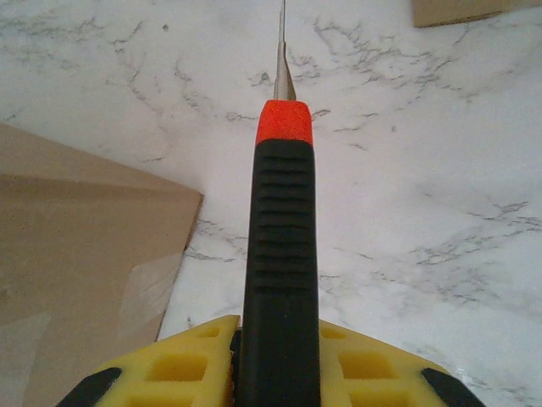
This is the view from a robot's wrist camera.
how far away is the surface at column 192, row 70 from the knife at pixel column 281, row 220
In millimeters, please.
203 mm

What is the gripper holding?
A black-handled tool with a red collar

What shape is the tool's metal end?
It is thin and tapers to a narrow point.

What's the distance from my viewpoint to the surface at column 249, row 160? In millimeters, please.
228 mm

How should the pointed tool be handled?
By its handle, tip kept away from people

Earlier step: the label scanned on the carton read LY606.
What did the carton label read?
The carton label read LY606.

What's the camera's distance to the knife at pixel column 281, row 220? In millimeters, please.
67 mm

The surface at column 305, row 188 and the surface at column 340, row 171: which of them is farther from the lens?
the surface at column 340, row 171

